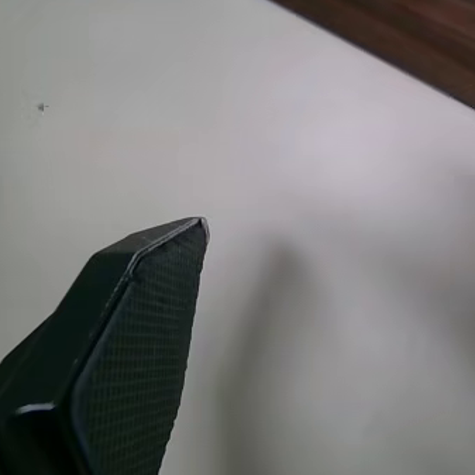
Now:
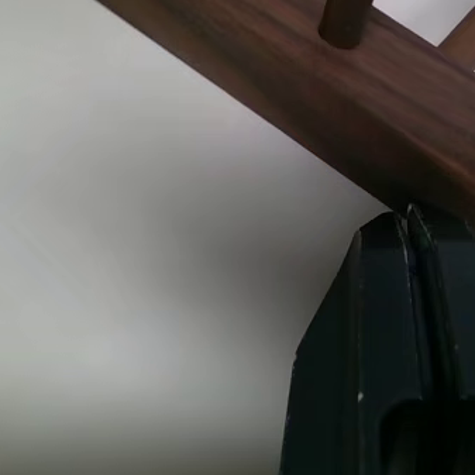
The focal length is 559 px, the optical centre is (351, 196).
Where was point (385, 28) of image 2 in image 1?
on the gripper
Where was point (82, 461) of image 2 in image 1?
out of view
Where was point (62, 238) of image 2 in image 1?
out of view
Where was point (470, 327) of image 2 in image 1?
on the gripper
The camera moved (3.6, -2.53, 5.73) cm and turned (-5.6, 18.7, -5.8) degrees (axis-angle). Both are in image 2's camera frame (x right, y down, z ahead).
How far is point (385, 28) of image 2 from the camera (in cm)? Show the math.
Match in image 1: it moves with the camera, so can't triangulate
Depth by eye ≈ 10.2 cm
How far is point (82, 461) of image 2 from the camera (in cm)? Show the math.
Match in image 1: out of view, so can't triangulate
Depth by eye ≈ 8.2 cm
